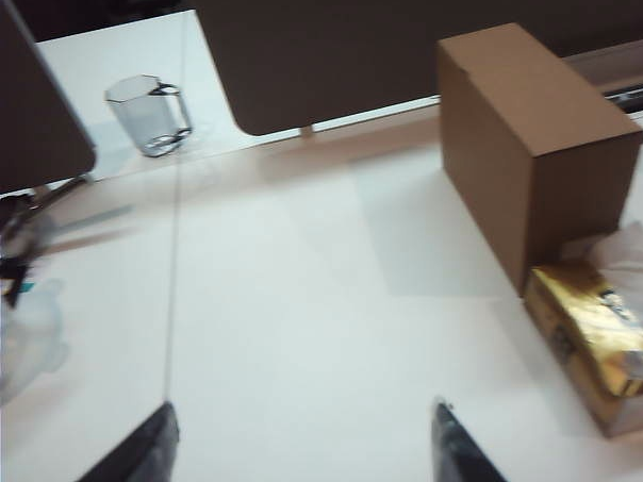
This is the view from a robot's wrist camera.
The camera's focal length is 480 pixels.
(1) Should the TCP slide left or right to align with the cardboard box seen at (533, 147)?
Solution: Right
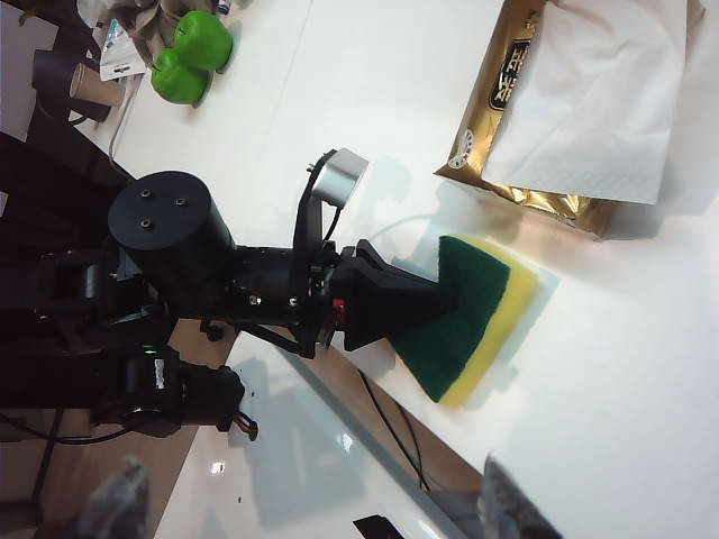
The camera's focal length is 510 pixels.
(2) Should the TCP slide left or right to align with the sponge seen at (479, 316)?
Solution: Right
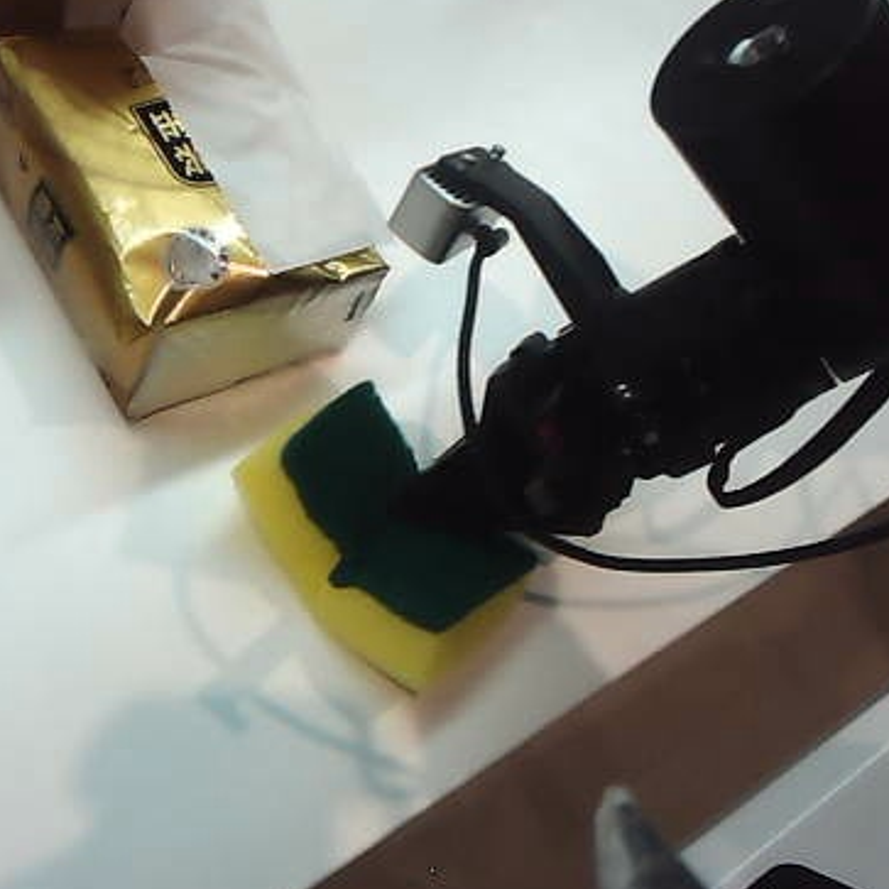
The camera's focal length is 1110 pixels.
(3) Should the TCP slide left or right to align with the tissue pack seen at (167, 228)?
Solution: Left
